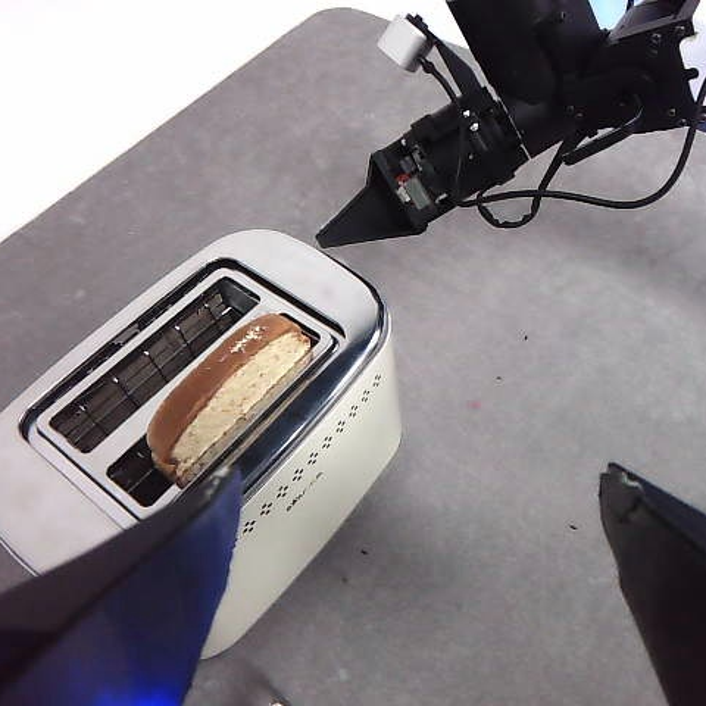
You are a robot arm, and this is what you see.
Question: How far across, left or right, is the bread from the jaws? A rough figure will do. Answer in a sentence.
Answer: The lateral shift required before the jaws line up with the bread is 11 cm left.

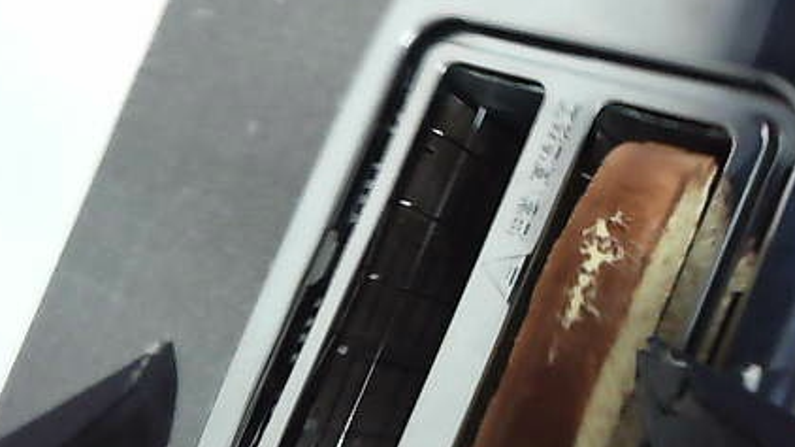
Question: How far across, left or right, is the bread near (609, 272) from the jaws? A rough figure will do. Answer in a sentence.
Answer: The lateral shift required before the jaws line up with the bread near (609, 272) is 4 cm right.

